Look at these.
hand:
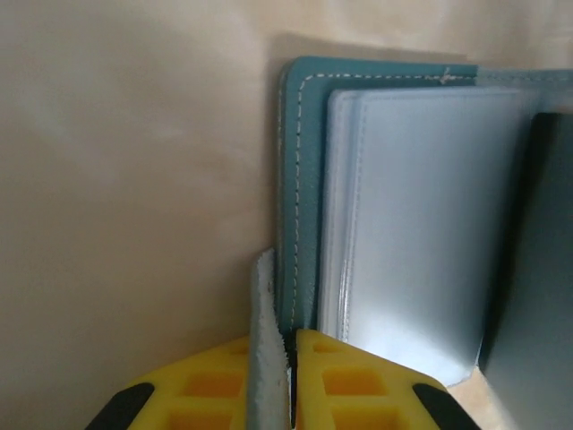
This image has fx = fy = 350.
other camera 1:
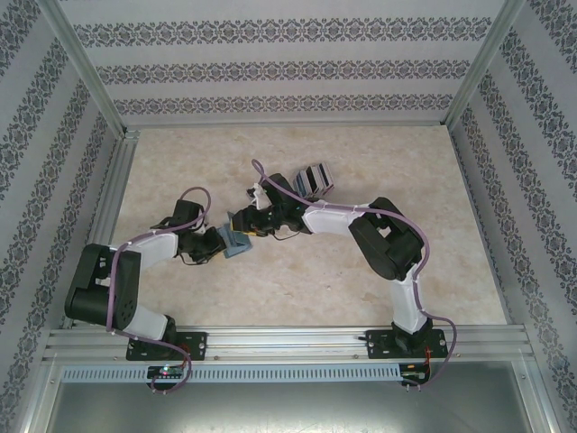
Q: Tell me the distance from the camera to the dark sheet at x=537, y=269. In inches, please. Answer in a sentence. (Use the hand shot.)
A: The range from the camera to the dark sheet at x=537, y=269 is 4.1 in.
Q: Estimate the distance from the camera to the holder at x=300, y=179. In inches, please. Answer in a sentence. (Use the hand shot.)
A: The holder at x=300, y=179 lies at roughly 3.0 in from the camera.
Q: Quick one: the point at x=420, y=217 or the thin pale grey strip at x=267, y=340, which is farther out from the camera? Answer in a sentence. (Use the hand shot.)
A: Measured from the camera, the farther of the thin pale grey strip at x=267, y=340 and the point at x=420, y=217 is the point at x=420, y=217.
